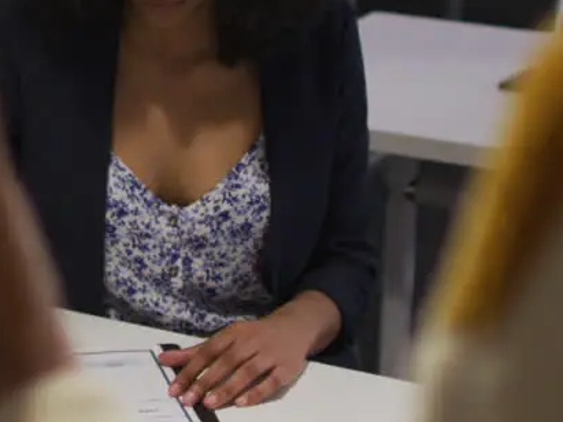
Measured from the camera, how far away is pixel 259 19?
2.06m

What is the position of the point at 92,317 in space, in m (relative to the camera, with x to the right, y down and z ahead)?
(-0.19, 0.11, 1.95)

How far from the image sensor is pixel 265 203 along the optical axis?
2087 millimetres

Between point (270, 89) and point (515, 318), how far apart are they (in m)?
1.65

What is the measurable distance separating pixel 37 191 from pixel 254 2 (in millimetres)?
313

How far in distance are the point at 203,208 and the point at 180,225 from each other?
31mm

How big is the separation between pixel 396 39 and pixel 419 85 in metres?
0.31

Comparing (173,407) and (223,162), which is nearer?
(173,407)

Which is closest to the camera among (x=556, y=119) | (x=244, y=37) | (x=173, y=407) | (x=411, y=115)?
(x=556, y=119)

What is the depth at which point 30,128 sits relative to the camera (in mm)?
2086

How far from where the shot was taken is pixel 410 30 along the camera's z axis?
10.8ft

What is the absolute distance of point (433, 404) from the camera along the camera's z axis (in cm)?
48

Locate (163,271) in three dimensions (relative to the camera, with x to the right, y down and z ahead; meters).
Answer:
(-0.13, 0.07, 2.09)

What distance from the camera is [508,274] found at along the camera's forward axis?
460 mm

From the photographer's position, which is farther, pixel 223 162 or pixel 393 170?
pixel 393 170

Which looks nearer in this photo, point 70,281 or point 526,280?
point 526,280

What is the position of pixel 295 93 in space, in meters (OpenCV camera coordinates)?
(0.01, -0.13, 2.10)

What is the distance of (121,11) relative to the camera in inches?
83.2

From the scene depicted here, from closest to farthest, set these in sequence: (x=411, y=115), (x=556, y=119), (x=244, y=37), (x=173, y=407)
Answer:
1. (x=556, y=119)
2. (x=173, y=407)
3. (x=244, y=37)
4. (x=411, y=115)

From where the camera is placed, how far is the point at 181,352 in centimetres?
181

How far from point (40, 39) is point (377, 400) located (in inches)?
23.2

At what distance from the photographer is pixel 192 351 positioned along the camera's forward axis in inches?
71.0

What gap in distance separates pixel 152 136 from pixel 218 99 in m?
0.08
